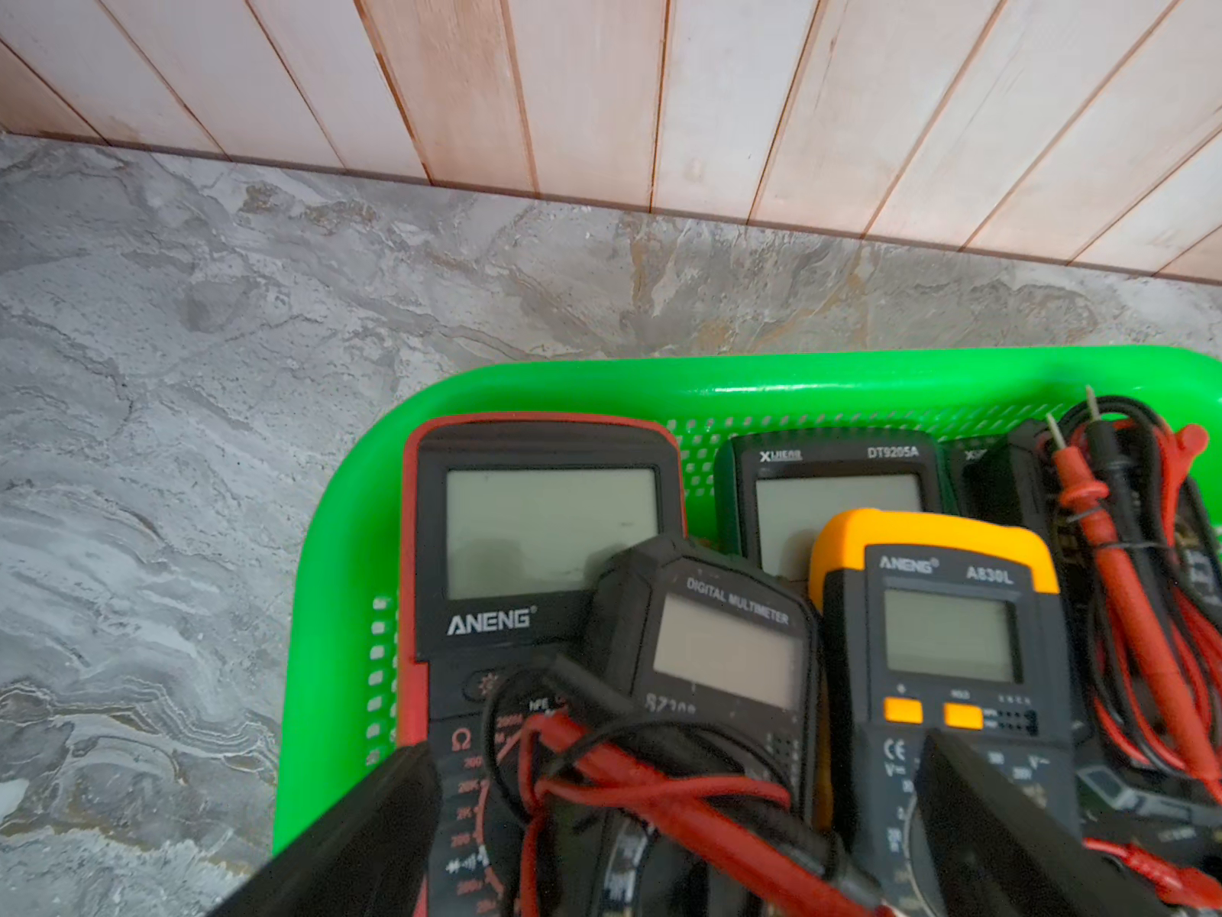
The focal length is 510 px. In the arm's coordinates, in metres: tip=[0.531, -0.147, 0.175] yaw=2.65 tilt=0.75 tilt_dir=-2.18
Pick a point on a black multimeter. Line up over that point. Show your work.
Black multimeter: at (723, 652)
Going straight down, the gripper lands at: (670, 741)
Gap right in the image ≈ 0.015 m
Gap up in the image ≈ 0.016 m
Image right, in the arm's axes = (cos(yaw), sin(yaw)) = (cos(2.65), sin(2.65)) = (-0.882, 0.472)
Image up, in the arm's axes = (-sin(yaw), cos(yaw)) = (-0.472, -0.882)
Move = gap right × image right + gap up × image up = 0.015 × (-0.882, 0.472) + 0.016 × (-0.472, -0.882) = (-0.021, -0.007) m
New position = tip + move = (0.531, -0.147) + (-0.021, -0.007) = (0.510, -0.154) m
Length of the move = √((-0.021)² + (-0.007)²) = 0.022 m
Lined up already (within 0.02 m)? 0.022 ≥ 0.02, so no
